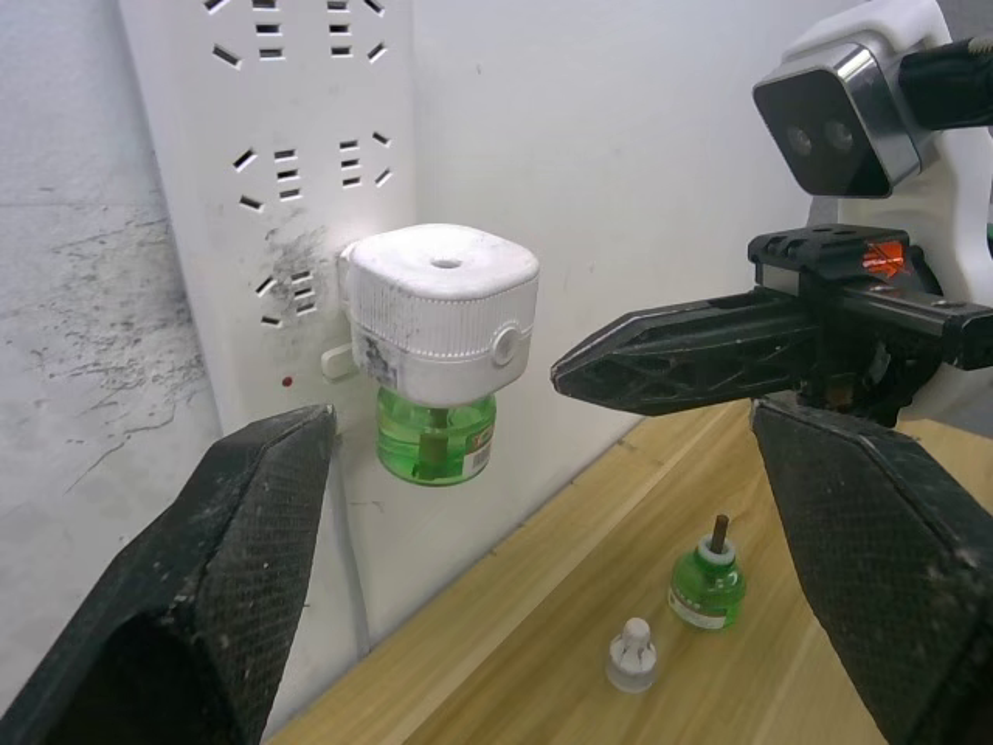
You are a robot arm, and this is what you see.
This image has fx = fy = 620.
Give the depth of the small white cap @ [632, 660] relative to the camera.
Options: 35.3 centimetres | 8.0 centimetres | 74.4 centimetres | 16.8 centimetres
35.3 centimetres
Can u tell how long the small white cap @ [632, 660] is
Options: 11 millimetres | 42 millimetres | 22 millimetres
42 millimetres
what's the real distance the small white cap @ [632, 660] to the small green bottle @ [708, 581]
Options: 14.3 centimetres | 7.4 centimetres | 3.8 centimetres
7.4 centimetres
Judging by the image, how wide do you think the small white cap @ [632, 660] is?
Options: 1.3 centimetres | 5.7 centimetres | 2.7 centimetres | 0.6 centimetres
2.7 centimetres
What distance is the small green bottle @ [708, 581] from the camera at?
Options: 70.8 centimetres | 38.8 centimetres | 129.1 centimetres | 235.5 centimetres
38.8 centimetres
